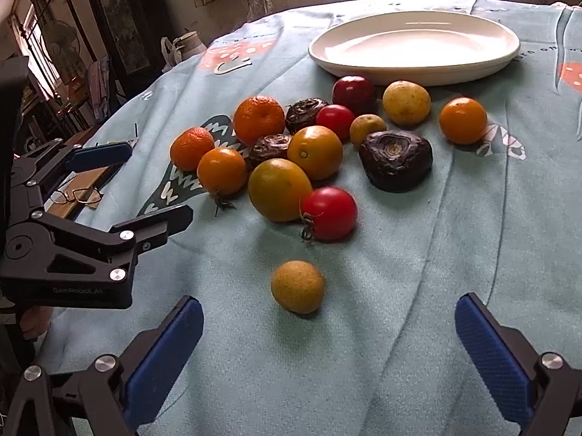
Q1. Does the small yellow fruit near <298, 286> surpass 60 millimetres in width? Answer in JSON.
A1. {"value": false}

Q2. please estimate depth for the small yellow fruit near <298, 286>
(Unit: millimetres) Answer in JSON.
A2. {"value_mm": 139}

Q3. Can you tell me which is farther away, the white plate near <414, 47> or the counter near <559, 234>? Answer in JSON.
A3. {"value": "white plate"}

